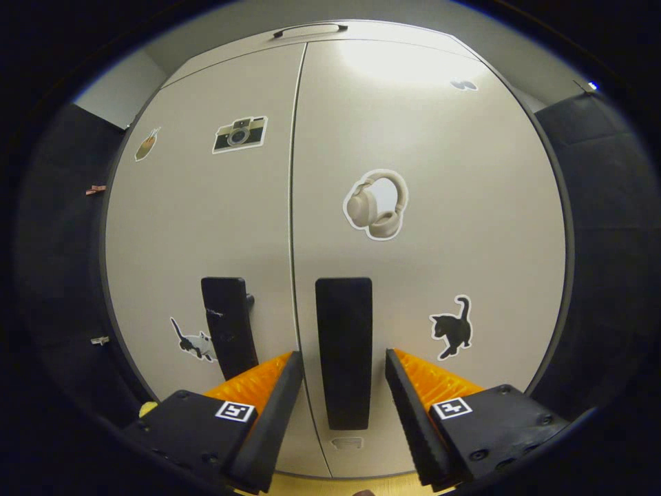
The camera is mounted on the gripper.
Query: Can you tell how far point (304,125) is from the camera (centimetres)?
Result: 16.6
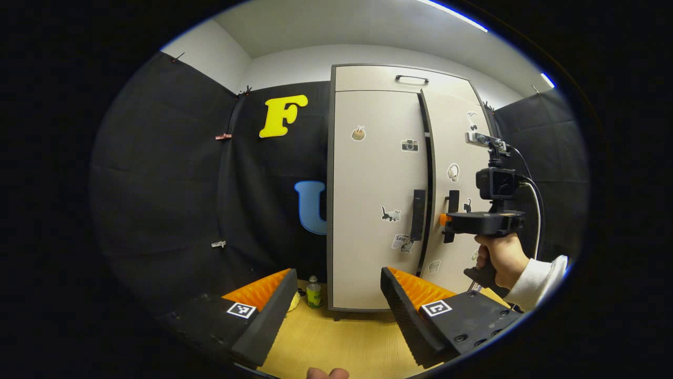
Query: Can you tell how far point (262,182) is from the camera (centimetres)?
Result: 87.4
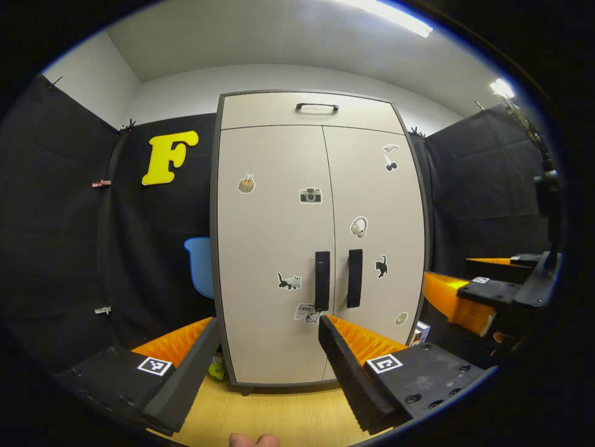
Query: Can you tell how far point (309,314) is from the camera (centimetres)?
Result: 41.6
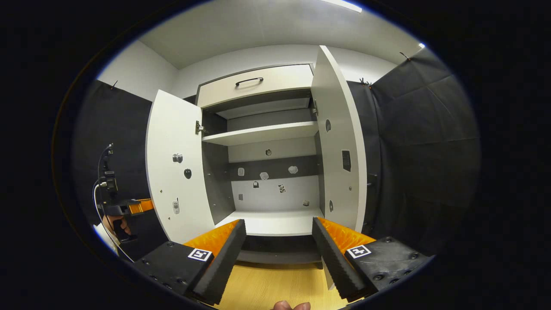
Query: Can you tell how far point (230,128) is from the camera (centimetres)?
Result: 54.3
